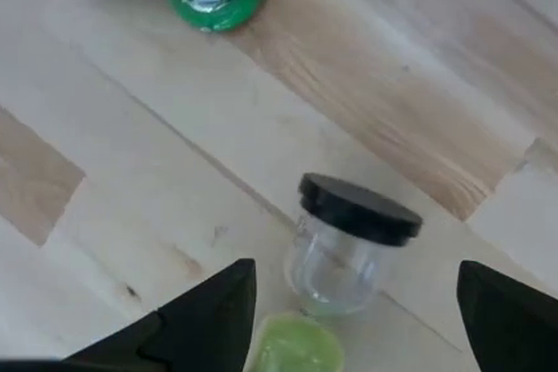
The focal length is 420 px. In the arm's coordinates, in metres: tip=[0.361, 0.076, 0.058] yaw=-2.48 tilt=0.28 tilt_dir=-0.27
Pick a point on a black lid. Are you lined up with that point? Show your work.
Black lid: at (362, 212)
Where the gripper would land: (367, 244)
Offset right in the picture ≈ -0.002 m
Offset up in the picture ≈ 0.013 m
Picture right, in the arm's axes = (cos(yaw), sin(yaw)) = (cos(-2.48), sin(-2.48)) = (-0.789, -0.614)
Picture up, in the arm's axes = (-sin(yaw), cos(yaw)) = (0.614, -0.789)
Move = offset right × picture right + offset up × picture up = -0.002 × (-0.789, -0.614) + 0.013 × (0.614, -0.789) = (0.010, -0.009) m
Target = tip + move = (0.361, 0.076) + (0.010, -0.009) = (0.371, 0.067) m
Length of the move = √(0.010² + (-0.009)²) = 0.013 m
Lined up (within 0.02 m)? 0.013 < 0.02, so yes
